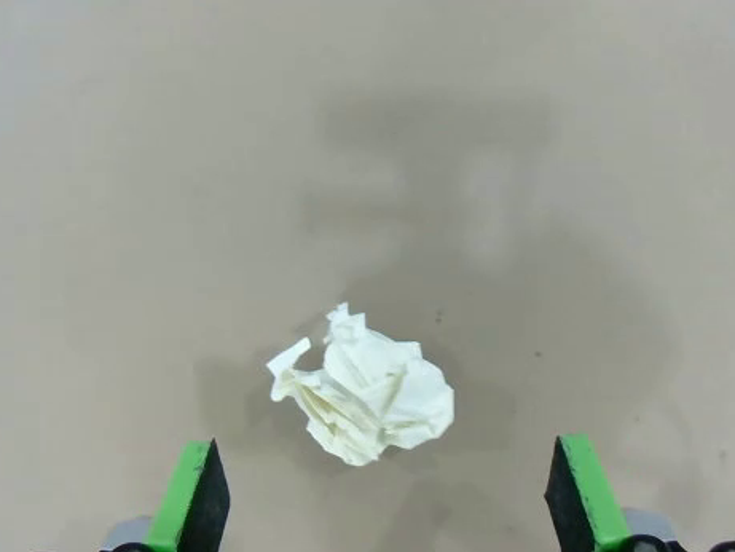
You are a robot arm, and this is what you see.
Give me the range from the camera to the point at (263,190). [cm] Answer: Around 20.4 centimeters.
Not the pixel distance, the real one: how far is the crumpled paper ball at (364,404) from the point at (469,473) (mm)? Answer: I get 55 millimeters.
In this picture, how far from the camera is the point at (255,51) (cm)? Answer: 20.0 centimeters from the camera.
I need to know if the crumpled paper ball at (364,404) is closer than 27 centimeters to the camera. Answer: yes
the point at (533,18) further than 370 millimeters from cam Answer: no
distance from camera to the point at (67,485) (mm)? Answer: Its depth is about 226 millimeters.
